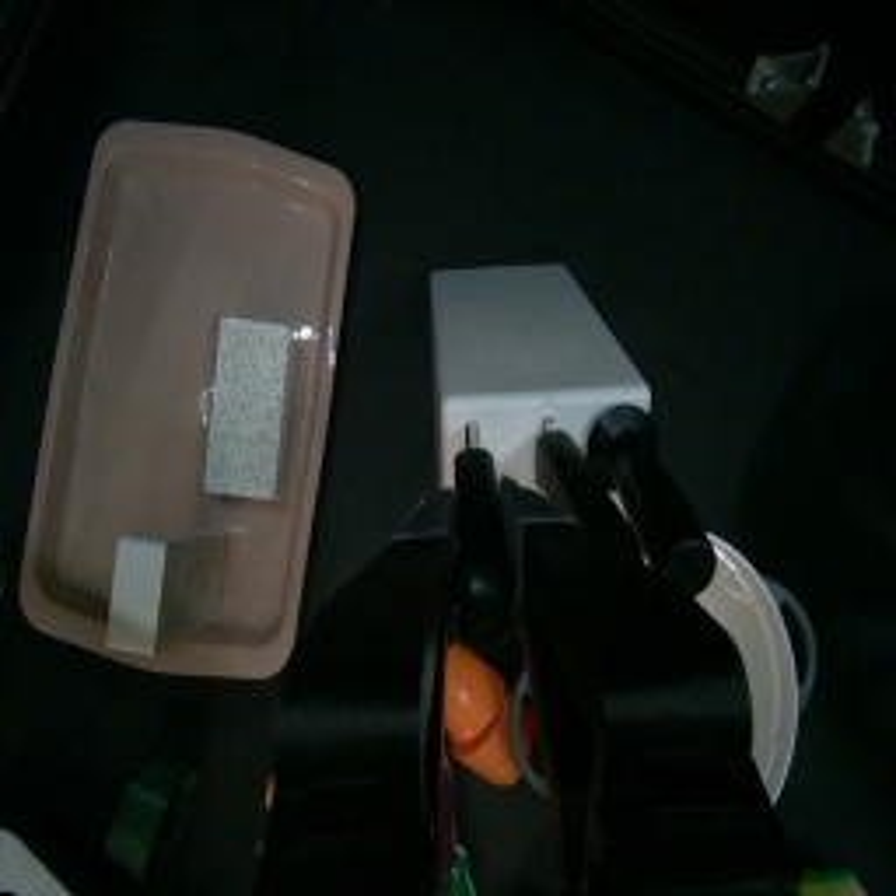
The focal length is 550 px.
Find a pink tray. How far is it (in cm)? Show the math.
Location: (183, 232)
Edge pixels: (52, 379), (322, 421)
Size in pixels = sqrt((322 - 52)^2 + (421 - 379)^2) = 273 px
Physical size ≈ 15.3 cm
Depth = focal length * physical size / size in pixels = 550 * 15.3 / 273 = 30.8 cm
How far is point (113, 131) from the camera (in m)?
0.318
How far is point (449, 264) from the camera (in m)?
0.333
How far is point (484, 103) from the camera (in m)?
0.342
